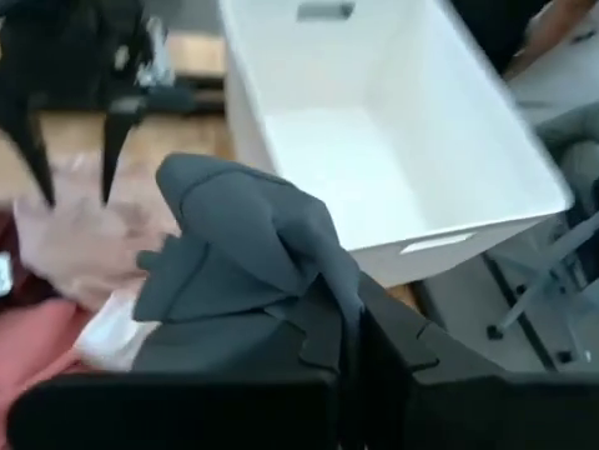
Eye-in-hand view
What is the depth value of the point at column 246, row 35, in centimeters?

That's 54 centimeters.

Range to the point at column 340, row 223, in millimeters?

Approximately 586 millimeters.

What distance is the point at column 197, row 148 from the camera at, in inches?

24 inches, roughly.

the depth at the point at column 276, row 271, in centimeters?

10 centimeters.

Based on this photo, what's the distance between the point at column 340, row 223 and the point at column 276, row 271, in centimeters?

It comes to 49 centimeters.

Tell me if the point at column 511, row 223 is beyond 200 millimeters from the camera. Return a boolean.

True

